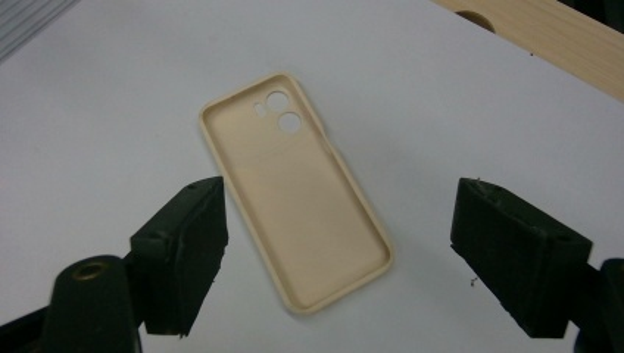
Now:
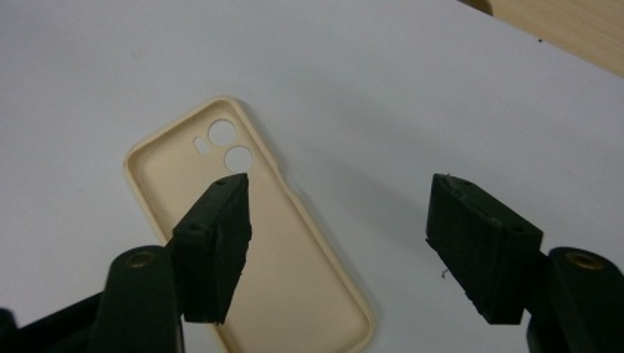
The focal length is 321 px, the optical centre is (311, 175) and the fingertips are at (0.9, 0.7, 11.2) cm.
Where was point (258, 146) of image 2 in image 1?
[306, 113]
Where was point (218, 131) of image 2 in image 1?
[274, 100]
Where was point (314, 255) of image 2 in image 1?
[346, 200]
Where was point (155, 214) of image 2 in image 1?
[221, 157]
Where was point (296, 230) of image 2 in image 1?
[332, 180]
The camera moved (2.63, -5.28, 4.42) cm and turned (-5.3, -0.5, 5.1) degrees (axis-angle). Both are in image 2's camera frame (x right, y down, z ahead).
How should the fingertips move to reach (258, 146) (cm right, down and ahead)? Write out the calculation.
In image 1: (306, 113)
Lens distortion: small
With the camera's turn undone = (306, 113) rotated by (5.3, 0.5, -5.1) degrees = (302, 82)
Disparity in y = 82 - 146 = -64 px
Pixels from centre = 82 - 175 = -93 px
Depth = (focal length · move down - pixels from centre · move ahead) / disparity = (321 · (-5.28) - (-93) · 4.42) / (-64) = (-1694.88 - (-411.06)) / (-64) = -1283.82 / (-64) = 20.1 cm
Right of the camera = (x - centre x) · depth / focal length = (258 - 311) · 20.1 / 321 = -3.3 cm
Down from the camera = (y - centre y) · depth / focal length = (146 - 175) · 20.1 / 321 = -1.8 cm
Offset = (right, down, depth) - fingertips = (-3.3, -1.8, 20.1) - (0.9, 0.7, 11.2) = (-4.2, -2.5, 8.9) cm
Between the fingers? no
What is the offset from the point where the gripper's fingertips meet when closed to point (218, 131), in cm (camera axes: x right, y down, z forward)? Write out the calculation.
In image 1: (274, 100)
Lens distortion: small
With the camera's turn undone = (274, 100) rotated by (5.3, 0.5, -5.1) degrees = (268, 72)
Disparity in y = 72 - 131 = -59 px
Pixels from centre = 72 - 175 = -103 px
Depth = (focal length · move down - pixels from centre · move ahead) / disparity = (321 · (-5.28) - (-103) · 4.42) / (-59) = (-1694.88 - (-455.26)) / (-59) = -1239.62 / (-59) = 21.0 cm
Right of the camera = (x - centre x) · depth / focal length = (218 - 311) · 21.0 / 321 = -6.1 cm
Down from the camera = (y - centre y) · depth / focal length = (131 - 175) · 21.0 / 321 = -2.9 cm
Offset = (right, down, depth) - fingertips = (-6.1, -2.9, 21.0) - (0.9, 0.7, 11.2) = (-7.0, -3.6, 9.8) cm
Between the fingers? no
